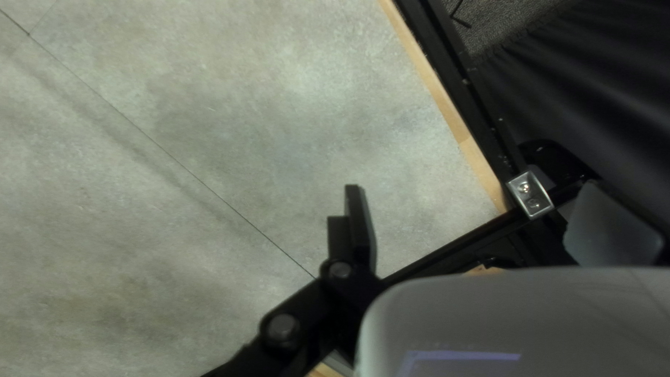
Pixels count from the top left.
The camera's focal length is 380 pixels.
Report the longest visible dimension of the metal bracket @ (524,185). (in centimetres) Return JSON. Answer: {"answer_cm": 3.4}
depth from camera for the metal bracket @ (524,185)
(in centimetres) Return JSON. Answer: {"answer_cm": 28.2}
